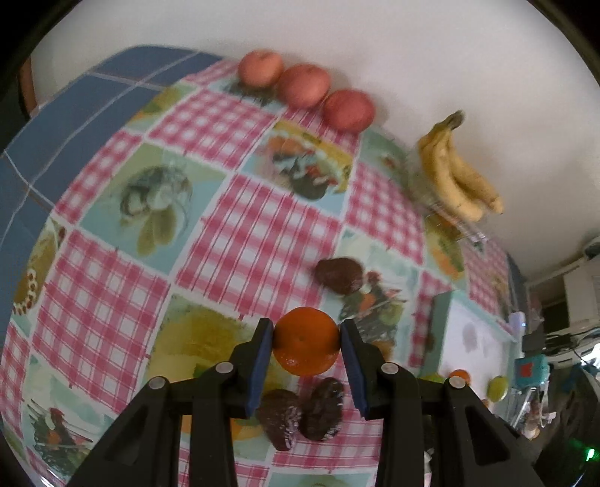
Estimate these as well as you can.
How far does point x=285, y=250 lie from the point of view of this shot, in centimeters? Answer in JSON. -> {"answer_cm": 21.0}
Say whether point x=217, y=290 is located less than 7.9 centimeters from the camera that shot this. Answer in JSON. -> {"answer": false}
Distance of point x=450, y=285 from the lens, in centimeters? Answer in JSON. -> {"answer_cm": 28.3}
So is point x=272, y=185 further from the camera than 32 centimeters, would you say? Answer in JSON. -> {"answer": false}
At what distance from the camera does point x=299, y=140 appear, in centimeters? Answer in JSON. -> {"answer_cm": 26.1}
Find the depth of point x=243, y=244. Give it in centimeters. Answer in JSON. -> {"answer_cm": 19.6}
